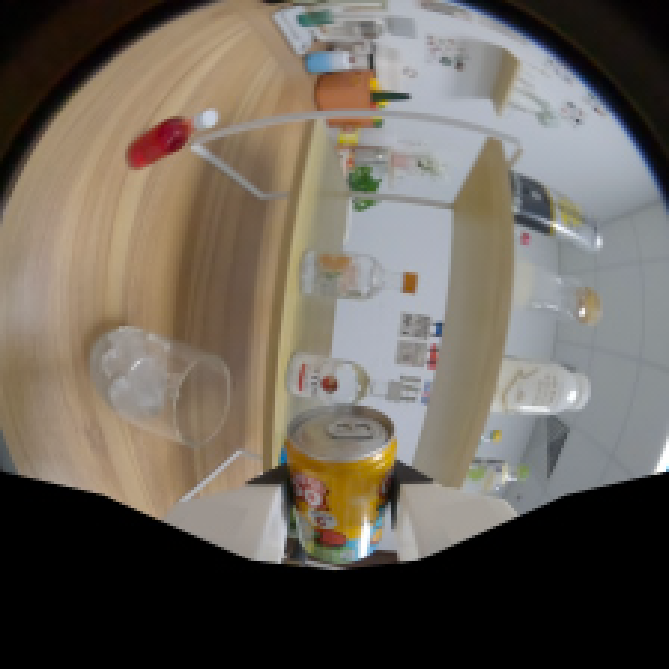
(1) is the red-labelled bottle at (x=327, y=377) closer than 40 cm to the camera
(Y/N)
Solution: Y.
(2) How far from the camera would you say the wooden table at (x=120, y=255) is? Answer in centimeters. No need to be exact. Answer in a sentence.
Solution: By my estimate, the wooden table at (x=120, y=255) is 17 cm from the camera.
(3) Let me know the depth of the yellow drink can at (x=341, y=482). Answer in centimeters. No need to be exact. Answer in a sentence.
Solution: The picture puts the yellow drink can at (x=341, y=482) at a depth of 9 cm.
